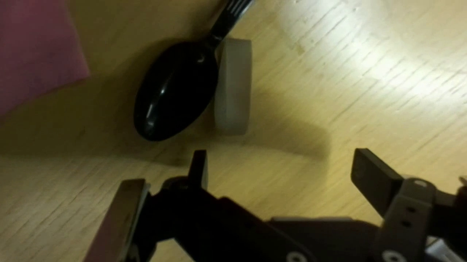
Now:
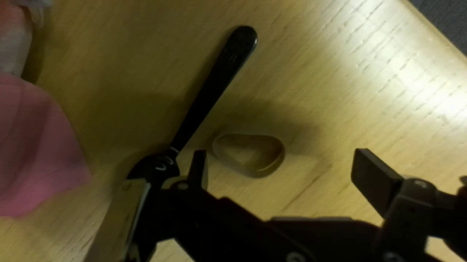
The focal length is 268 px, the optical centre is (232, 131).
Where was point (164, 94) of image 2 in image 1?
out of view
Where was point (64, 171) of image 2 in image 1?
[47, 63]
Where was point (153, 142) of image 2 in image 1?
[181, 28]
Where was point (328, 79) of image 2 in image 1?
out of view
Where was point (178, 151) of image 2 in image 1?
[218, 40]
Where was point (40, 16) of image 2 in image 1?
out of view
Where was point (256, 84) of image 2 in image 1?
out of view
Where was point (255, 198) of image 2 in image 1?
[301, 110]
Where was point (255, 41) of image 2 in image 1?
out of view
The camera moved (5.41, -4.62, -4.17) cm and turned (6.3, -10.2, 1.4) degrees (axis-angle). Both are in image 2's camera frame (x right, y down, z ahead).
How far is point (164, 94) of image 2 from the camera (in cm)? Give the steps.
Match in image 1: out of view, so can't triangulate
Estimated depth ~ 18.0 cm
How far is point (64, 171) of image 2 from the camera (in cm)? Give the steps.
Match in image 1: (47, 63)
Lens distortion: small
Corrected for the turn = (47, 63) rotated by (-6.3, 10.2, -1.4) degrees = (112, 102)
Shift in y = 102 - 171 = -69 px
Pixels from centre = 102 - 131 = -29 px
Depth = (focal length * move down - pixels from centre * move ahead) / shift = (268 * (-4.62) - (-29) * (-4.17)) / (-69) = (-1238.16 - 120.93) / (-69) = -1359.09 / (-69) = 19.7 cm
